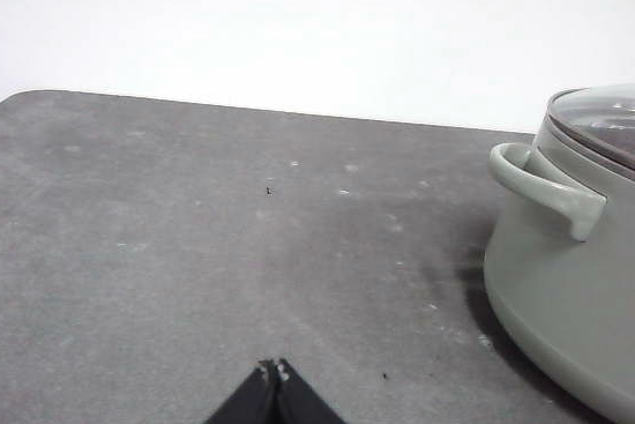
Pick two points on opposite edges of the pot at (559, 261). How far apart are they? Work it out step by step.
Real size ~ 18.2 cm
Opposite edges: (559, 94), (559, 382)
Size in pixels = 382 - 94 = 288 px
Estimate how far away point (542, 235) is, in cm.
28.6
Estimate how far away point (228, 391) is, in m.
0.29
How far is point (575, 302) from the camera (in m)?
0.27
